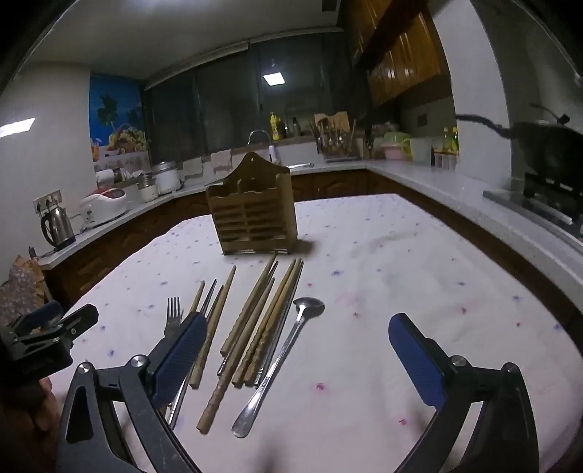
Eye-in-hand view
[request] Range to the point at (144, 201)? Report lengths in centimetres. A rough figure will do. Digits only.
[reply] 151
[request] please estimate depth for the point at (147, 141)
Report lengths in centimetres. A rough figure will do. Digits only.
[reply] 190
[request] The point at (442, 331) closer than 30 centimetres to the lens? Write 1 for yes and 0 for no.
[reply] 1
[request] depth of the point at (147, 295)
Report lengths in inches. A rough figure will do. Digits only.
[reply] 12
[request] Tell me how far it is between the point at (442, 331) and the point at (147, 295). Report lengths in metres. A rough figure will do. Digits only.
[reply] 0.42
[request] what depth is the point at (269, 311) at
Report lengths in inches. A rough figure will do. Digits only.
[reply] 10
